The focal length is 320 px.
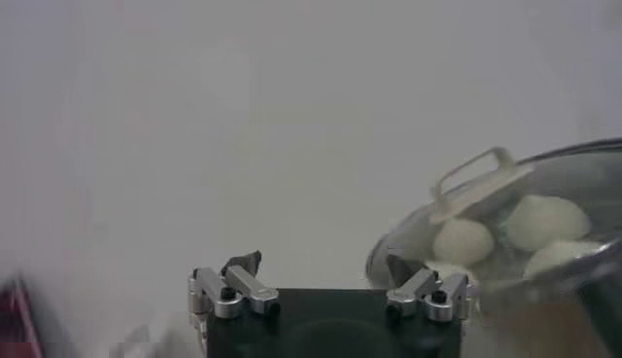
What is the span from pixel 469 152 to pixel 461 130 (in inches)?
1.80

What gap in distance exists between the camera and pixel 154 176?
0.673 meters

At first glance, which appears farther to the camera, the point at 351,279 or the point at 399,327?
the point at 351,279

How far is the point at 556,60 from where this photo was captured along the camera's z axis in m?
0.583

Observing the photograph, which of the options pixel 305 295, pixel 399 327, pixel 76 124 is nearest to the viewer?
pixel 399 327

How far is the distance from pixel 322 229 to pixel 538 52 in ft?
1.735

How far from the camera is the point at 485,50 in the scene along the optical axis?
23.22 inches

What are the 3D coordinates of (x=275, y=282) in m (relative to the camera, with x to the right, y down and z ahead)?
(-0.079, 0.218, 0.683)

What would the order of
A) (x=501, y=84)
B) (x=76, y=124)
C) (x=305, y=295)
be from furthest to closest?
1. (x=76, y=124)
2. (x=501, y=84)
3. (x=305, y=295)

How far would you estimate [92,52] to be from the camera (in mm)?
650

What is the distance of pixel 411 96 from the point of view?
0.617 meters

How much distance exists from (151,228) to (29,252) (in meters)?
0.275

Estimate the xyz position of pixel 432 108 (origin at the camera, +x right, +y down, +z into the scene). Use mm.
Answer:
(235, -140, 622)

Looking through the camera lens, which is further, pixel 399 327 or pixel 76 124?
pixel 76 124

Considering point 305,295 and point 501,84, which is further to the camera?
point 501,84

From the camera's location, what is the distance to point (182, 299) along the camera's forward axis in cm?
68.8

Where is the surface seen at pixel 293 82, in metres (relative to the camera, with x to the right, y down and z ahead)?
(-0.037, -0.196, 0.640)

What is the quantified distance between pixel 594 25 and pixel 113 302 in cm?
109.6

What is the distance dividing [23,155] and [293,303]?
0.803m

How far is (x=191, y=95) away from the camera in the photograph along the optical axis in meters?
0.654

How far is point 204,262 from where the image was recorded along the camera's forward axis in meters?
0.682

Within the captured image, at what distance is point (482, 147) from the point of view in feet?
2.049

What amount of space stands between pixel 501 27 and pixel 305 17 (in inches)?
14.39
